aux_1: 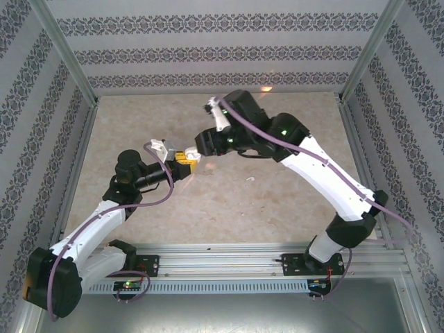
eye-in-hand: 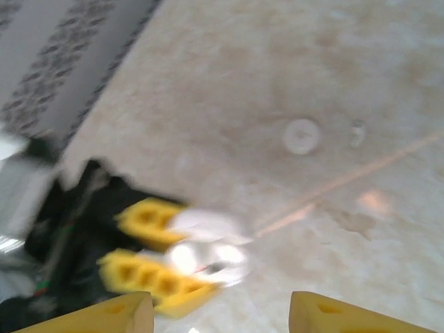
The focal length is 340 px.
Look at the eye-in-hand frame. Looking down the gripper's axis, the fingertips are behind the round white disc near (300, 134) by 0.361 m.
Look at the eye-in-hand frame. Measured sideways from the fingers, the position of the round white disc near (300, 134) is 0.108 m right.
